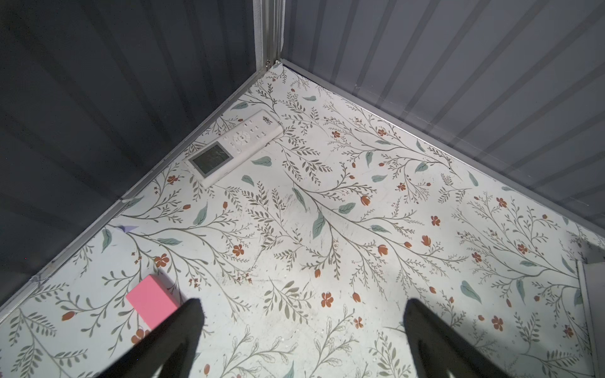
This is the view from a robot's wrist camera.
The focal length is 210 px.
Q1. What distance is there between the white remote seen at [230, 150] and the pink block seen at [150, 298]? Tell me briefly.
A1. Looks like 7.7 inches.

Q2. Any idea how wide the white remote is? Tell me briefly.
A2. Something like 2.1 inches.

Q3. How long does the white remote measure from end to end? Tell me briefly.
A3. close to 6.0 inches

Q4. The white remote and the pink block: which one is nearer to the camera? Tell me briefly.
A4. The pink block.

